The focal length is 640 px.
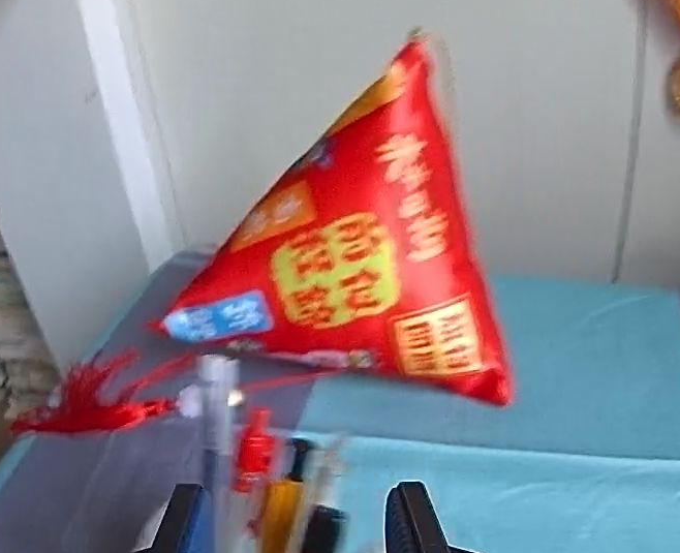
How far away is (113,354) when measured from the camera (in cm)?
43.5

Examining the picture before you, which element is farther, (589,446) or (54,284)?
(54,284)

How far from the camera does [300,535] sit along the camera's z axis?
0.19 m

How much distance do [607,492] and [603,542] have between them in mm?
31

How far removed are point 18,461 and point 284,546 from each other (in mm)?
239

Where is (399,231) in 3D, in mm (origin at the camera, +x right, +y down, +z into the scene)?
(31, -24, 331)

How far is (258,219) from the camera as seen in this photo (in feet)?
1.15

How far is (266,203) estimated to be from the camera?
355 mm

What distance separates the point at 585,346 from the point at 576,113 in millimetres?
288

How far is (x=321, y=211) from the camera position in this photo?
33.4cm

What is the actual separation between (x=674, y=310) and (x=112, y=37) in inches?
23.64

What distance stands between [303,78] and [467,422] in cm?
41.9

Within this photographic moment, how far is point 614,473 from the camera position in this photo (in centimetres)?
31.1

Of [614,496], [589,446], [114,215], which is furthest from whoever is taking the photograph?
[114,215]

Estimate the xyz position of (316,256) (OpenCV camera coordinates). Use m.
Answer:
(-0.012, -0.010, 0.332)

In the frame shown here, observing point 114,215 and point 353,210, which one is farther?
point 114,215

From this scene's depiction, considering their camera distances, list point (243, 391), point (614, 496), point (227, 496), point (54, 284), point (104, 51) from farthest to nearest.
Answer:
point (54, 284)
point (104, 51)
point (243, 391)
point (614, 496)
point (227, 496)

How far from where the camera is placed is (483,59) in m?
0.58

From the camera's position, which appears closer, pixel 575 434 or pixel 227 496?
pixel 227 496

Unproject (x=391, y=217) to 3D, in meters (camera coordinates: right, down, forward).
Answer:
(0.027, -0.031, 0.330)

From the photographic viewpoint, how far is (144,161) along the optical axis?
28.19 inches

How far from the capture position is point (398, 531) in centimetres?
10.5

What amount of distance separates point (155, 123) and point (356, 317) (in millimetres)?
474
